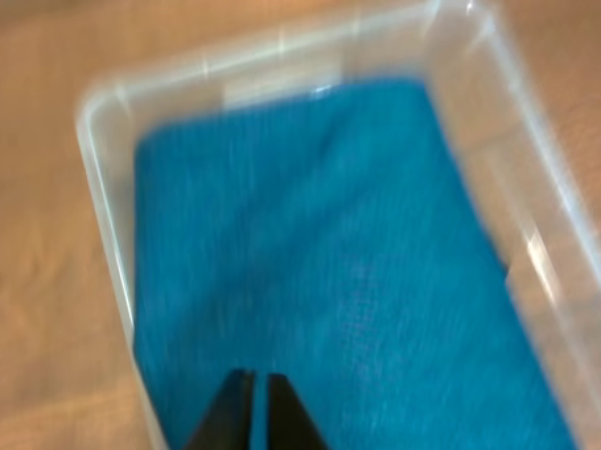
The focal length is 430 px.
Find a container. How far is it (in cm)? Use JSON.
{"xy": [437, 40], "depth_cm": 42.4}
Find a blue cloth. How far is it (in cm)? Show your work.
Location: (321, 271)
Edges: (135, 350), (504, 270)
Size in the image = √((504 − 135)² + (350 − 270)²) = 378 px
Real size ≈ 22.1 cm
Distance = focal length × real size ÷ size in the image = 430 × 22.1 ÷ 378 = 25.1 cm
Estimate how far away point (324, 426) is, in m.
0.24
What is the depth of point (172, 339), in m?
0.24
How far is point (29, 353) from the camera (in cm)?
37.1
